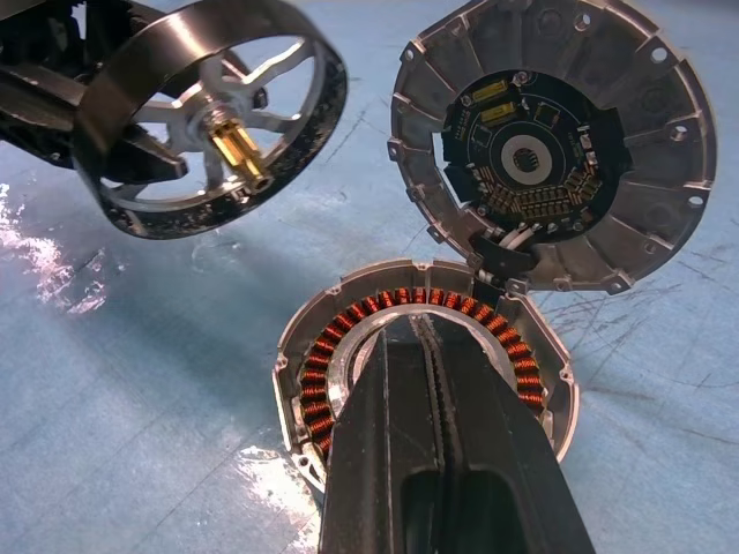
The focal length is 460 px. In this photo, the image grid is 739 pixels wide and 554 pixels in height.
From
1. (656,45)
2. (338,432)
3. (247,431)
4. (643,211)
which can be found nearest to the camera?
(338,432)

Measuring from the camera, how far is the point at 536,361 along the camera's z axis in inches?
6.03

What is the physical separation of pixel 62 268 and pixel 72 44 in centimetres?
11.7

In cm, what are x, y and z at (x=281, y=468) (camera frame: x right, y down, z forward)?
(-2.9, 6.7, 16.0)

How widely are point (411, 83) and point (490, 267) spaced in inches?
2.64

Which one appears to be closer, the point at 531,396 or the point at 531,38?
the point at 531,38

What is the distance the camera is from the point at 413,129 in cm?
14.6

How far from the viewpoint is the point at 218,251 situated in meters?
0.23

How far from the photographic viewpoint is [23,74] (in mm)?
133

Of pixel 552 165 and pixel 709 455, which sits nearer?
pixel 552 165

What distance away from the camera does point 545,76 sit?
4.33 inches

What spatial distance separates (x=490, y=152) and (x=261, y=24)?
0.07m

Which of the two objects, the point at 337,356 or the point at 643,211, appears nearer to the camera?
the point at 643,211

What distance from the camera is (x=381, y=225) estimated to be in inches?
9.45

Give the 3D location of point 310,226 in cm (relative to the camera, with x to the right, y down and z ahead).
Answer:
(-2.8, -2.7, 24.1)

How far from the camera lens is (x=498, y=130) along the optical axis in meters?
0.13

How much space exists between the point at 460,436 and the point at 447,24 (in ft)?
0.34

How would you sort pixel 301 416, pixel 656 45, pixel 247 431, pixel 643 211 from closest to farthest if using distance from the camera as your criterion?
pixel 656 45 < pixel 643 211 < pixel 301 416 < pixel 247 431

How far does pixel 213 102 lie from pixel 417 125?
2.42 inches

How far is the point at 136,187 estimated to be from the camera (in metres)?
0.14

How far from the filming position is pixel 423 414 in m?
0.07

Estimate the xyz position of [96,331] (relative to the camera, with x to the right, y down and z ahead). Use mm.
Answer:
(-118, 24, 200)

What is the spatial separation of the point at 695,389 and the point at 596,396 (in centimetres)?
3.9
